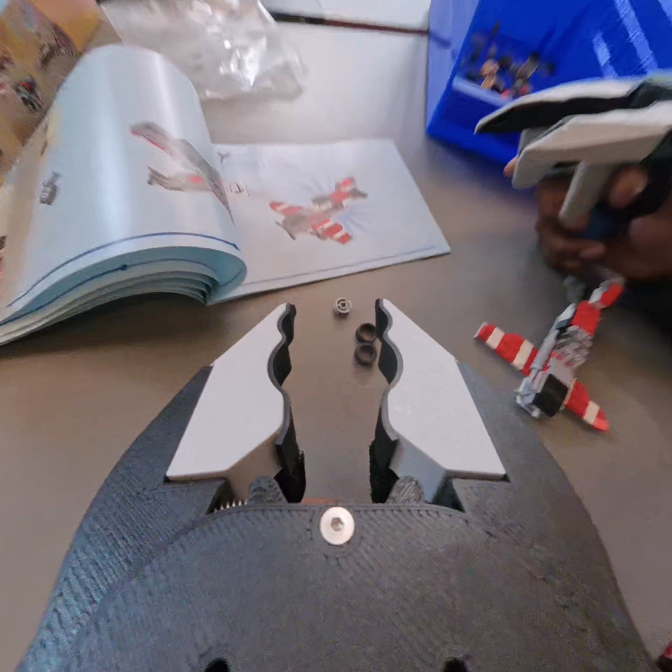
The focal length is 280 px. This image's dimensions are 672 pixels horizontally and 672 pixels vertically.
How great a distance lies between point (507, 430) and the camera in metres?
0.07

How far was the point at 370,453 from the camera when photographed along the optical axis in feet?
0.56

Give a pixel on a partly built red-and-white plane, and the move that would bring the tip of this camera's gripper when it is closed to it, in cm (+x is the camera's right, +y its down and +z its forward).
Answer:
(545, 363), offset (15.0, 3.6, 4.9)

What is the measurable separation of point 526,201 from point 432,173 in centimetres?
10.5

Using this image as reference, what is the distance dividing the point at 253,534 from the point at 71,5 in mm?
358

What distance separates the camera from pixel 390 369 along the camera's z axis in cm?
10.5

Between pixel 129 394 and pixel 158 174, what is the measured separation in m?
0.11

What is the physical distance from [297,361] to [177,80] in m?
0.18

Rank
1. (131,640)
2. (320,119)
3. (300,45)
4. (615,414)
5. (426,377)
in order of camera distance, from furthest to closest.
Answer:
(300,45) → (320,119) → (615,414) → (426,377) → (131,640)

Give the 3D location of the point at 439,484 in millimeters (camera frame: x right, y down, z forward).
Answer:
(23, 33, 64)

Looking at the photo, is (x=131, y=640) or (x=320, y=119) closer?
(x=131, y=640)

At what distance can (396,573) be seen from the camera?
0.146 feet

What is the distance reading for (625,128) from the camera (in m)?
0.14

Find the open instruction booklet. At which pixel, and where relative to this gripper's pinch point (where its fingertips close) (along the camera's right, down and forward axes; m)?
[327,203], offset (-0.007, -0.089, 0.072)

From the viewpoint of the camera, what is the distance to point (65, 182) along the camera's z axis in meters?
0.14

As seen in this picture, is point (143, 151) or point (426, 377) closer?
point (426, 377)

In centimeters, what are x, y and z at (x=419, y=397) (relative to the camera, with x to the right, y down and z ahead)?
(2.4, 1.8, 8.1)

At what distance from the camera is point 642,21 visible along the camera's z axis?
289 millimetres

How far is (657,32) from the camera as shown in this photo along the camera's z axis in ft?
0.89
